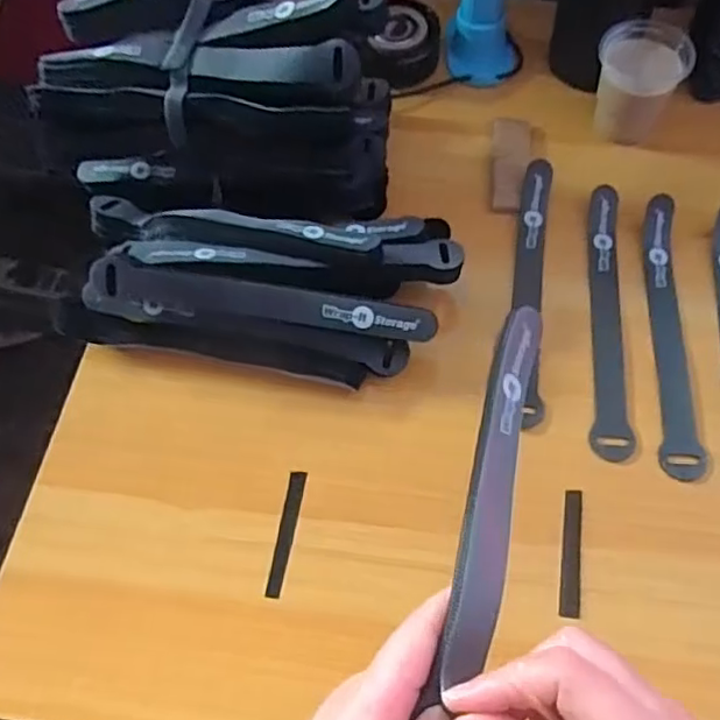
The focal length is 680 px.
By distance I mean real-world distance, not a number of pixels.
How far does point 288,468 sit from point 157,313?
5.03 inches

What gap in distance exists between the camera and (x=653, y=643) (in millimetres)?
344

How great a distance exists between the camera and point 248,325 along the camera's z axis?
429mm

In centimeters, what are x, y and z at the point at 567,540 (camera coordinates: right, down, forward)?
(11.8, 10.2, 37.5)

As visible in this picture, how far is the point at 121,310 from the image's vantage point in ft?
1.418

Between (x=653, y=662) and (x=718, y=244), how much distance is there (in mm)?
290

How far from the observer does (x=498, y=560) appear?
0.265 m

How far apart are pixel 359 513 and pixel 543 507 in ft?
0.352

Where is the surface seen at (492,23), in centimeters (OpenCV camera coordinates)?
(10.8, -27.4, 55.5)

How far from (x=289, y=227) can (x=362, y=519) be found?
185 millimetres

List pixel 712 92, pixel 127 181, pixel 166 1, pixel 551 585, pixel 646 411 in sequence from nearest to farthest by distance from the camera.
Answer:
pixel 551 585 → pixel 646 411 → pixel 166 1 → pixel 127 181 → pixel 712 92

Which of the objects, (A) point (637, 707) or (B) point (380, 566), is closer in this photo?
(A) point (637, 707)

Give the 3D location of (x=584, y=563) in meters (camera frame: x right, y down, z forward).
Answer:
(0.125, 0.114, 0.368)

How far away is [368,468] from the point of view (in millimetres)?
407

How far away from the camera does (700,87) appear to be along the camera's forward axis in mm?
552

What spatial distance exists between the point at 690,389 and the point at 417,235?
19.8 cm

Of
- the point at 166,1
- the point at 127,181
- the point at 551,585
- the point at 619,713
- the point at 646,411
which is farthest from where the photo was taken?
the point at 127,181

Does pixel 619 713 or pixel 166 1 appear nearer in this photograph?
pixel 619 713

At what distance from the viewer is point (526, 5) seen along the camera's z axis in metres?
0.638

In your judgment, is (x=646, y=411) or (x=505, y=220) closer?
(x=646, y=411)

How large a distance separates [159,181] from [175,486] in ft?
0.746

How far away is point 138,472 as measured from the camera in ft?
1.352

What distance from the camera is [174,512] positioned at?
0.400 metres
